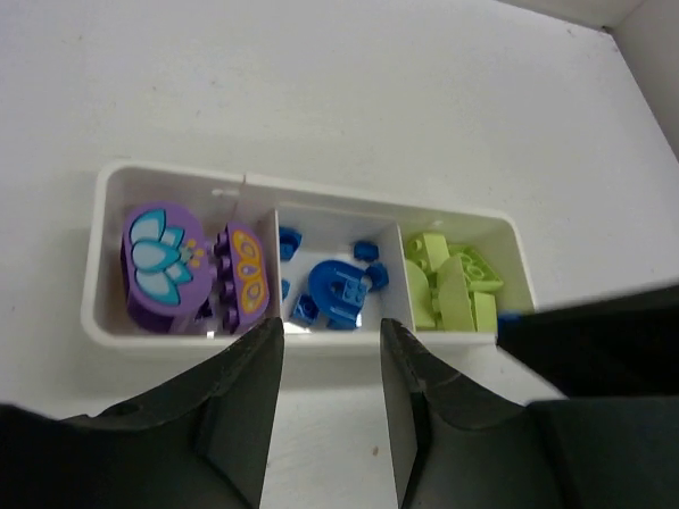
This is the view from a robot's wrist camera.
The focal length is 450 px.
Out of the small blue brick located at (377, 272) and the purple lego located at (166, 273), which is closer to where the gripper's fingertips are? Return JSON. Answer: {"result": "purple lego"}
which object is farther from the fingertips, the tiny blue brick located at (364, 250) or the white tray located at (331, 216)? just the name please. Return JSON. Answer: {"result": "tiny blue brick"}
